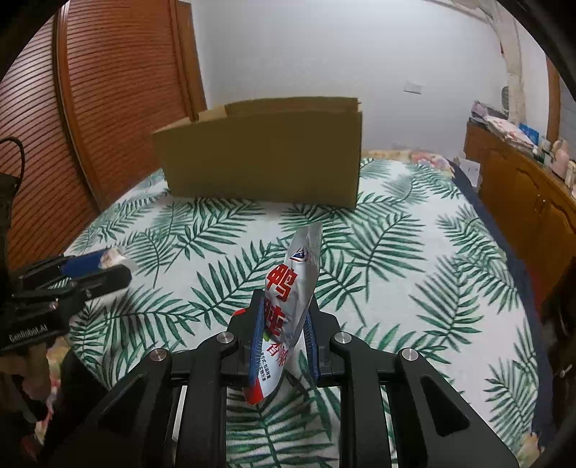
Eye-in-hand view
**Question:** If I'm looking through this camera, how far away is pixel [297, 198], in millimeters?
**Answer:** Roughly 288 mm.

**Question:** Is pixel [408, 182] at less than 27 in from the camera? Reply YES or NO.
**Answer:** YES

